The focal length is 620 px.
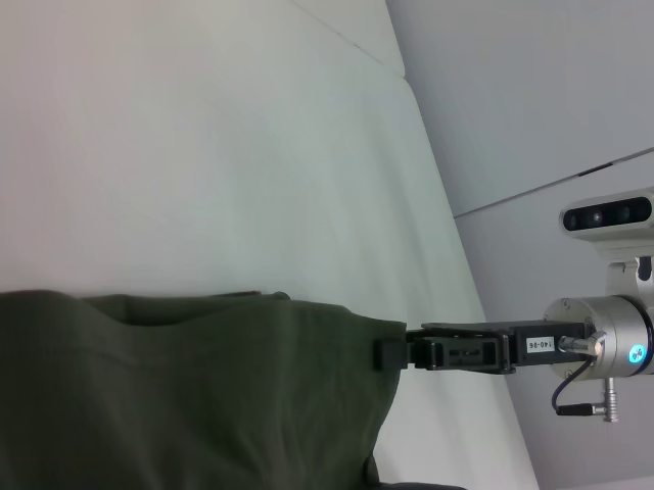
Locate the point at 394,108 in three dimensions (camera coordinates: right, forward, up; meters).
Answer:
(0.090, 0.745, 0.167)

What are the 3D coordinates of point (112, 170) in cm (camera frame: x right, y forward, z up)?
(-9.9, 30.1, 3.7)

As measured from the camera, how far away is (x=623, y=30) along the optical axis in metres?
0.735

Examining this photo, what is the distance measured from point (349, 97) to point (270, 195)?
23.8cm

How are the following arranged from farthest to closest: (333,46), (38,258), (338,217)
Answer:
(333,46) > (338,217) > (38,258)

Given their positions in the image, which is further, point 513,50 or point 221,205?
point 513,50

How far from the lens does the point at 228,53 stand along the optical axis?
0.434m

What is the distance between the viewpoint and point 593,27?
2.463 feet

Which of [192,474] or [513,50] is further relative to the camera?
[513,50]

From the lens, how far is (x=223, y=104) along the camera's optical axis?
40.8 cm

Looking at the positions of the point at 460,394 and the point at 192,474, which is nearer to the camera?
the point at 192,474

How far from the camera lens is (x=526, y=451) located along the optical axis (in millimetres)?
770

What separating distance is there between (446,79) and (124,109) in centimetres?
59.9

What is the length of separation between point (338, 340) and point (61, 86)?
0.738 feet

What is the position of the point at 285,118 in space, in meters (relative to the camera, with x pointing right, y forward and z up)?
(-0.026, 0.480, 0.100)

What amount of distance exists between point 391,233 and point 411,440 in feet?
0.660

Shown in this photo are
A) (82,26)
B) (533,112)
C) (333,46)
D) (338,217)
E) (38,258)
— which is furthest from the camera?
(533,112)

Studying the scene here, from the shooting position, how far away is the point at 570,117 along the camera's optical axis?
76.7cm

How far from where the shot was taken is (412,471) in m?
0.480

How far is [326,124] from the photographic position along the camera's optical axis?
54.9 cm

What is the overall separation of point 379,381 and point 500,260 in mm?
424

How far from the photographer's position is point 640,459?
2.458 feet

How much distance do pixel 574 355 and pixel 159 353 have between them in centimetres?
29.2
